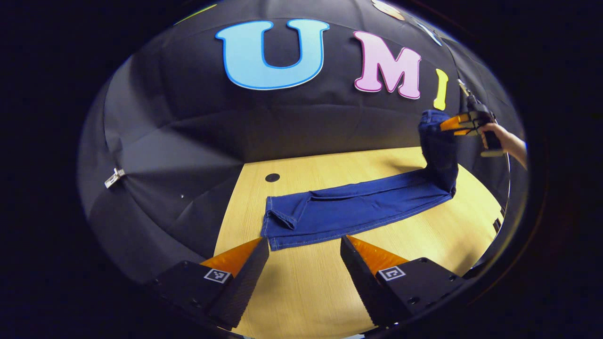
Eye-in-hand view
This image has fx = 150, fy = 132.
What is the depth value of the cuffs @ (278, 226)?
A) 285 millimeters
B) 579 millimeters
A
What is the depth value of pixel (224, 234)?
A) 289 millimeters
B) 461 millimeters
A
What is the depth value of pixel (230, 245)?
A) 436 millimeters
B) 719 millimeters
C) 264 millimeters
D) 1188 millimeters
C
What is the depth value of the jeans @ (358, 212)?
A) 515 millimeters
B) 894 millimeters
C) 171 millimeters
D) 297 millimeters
D
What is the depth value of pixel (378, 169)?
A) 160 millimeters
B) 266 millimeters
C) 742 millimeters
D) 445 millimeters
D
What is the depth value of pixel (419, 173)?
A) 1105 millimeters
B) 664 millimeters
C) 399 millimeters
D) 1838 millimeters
C
